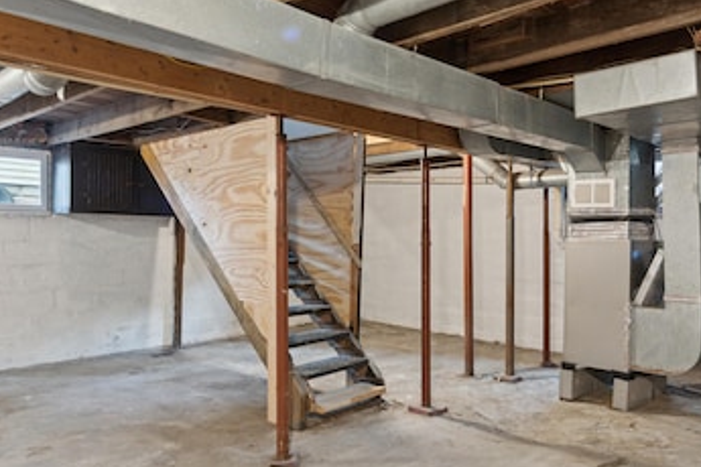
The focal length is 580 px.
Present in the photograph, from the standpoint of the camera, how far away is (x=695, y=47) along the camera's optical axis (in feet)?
8.27

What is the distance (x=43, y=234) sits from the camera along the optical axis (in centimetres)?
512

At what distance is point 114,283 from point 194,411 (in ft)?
7.77

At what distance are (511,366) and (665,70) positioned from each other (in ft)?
8.72

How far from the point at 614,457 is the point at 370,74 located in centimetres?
228

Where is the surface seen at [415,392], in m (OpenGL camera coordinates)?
(0.46, -1.13, -4.14)

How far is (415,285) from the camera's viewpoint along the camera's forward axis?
7102 millimetres

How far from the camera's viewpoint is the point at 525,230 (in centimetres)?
608

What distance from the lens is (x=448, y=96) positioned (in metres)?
2.39

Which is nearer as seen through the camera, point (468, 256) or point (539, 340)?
point (468, 256)

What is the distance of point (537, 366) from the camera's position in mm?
5033

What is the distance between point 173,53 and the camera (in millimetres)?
1701

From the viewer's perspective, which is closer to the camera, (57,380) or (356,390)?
(356,390)

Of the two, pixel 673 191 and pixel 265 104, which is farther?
pixel 673 191

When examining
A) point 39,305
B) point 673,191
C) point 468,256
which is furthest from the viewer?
point 39,305

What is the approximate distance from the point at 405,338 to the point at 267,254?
346cm

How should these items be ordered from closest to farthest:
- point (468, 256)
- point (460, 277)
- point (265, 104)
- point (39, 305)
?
1. point (265, 104)
2. point (468, 256)
3. point (39, 305)
4. point (460, 277)

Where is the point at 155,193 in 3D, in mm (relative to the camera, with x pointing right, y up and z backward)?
(-1904, 386, -5623)

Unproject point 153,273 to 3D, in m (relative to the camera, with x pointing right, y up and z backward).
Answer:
(-2.00, -0.40, -5.86)

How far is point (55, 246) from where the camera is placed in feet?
17.0

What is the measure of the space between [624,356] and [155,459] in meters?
2.81

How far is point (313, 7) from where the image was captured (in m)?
2.40

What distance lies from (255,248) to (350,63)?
5.94 ft
